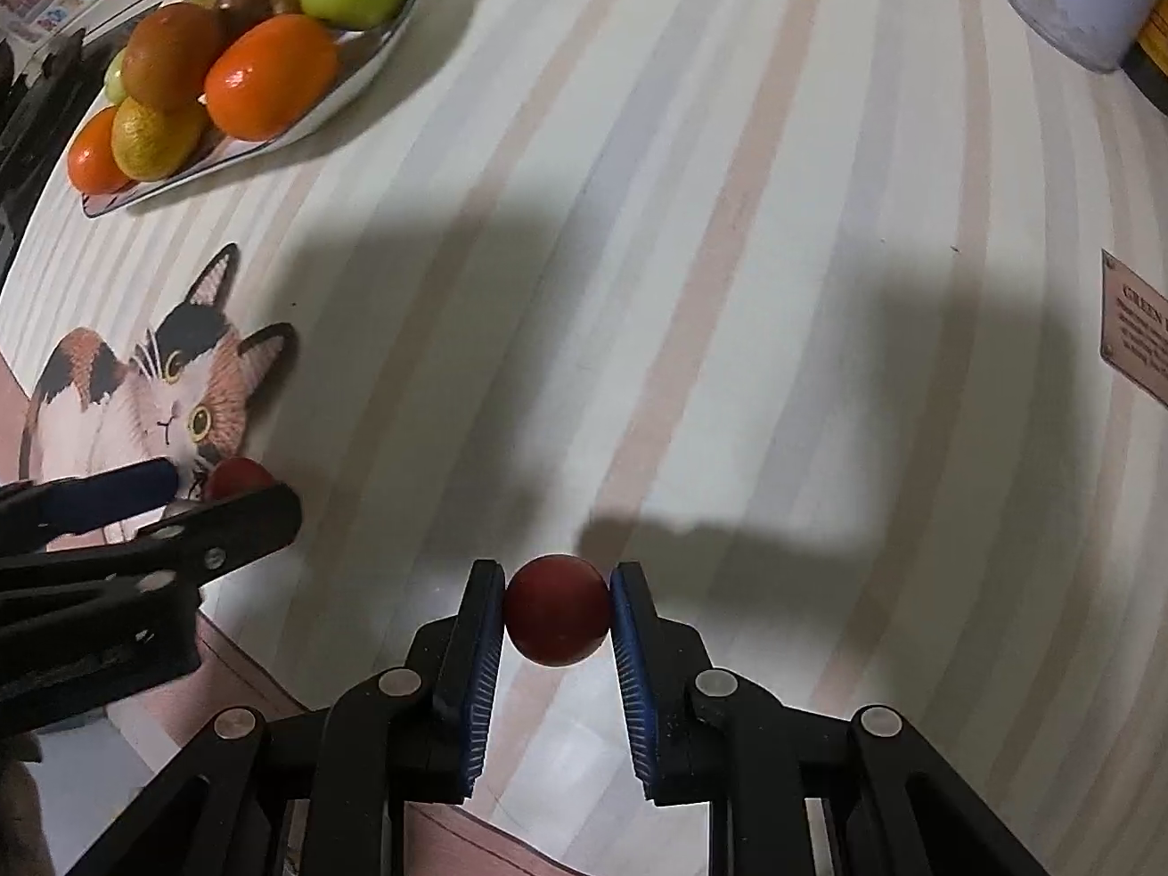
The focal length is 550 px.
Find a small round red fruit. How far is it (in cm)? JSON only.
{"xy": [557, 609], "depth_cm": 11.5}
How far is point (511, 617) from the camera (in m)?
0.118
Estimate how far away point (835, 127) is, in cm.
15.8
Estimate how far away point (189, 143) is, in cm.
21.3
